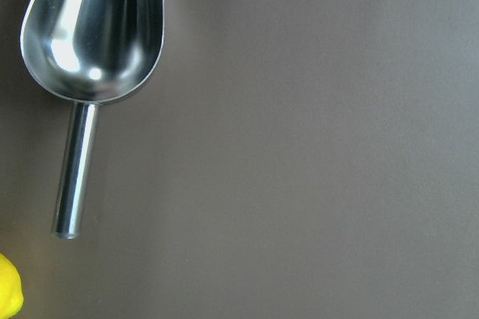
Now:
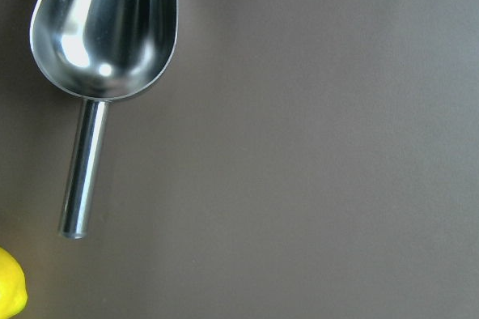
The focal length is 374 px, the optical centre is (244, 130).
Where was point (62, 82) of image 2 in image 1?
[53, 87]
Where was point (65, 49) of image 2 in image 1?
[55, 55]
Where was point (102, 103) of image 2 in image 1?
[92, 105]
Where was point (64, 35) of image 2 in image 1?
[54, 40]
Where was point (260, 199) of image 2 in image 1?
[250, 197]
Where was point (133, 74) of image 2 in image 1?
[122, 77]
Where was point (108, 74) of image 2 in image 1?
[98, 77]
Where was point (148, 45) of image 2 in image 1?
[136, 49]
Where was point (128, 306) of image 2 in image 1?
[123, 306]
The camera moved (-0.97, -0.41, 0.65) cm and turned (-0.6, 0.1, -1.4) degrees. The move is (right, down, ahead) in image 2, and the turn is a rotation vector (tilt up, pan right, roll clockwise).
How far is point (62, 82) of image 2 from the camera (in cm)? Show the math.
Match in image 1: (53, 87)
Lens distortion: small
Without the rotation = (53, 87) rotated by (0.6, -0.1, 1.4) degrees = (53, 78)
Parallax in x = 53 - 62 = -9 px, too small to triangulate
Estimated depth: about 25.3 cm
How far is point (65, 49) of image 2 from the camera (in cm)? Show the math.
Match in image 1: (55, 55)
Lens distortion: small
Without the rotation = (55, 55) rotated by (0.6, -0.1, 1.4) degrees = (56, 46)
Parallax in x = 56 - 65 = -9 px, too small to triangulate
Estimated depth: about 26.7 cm
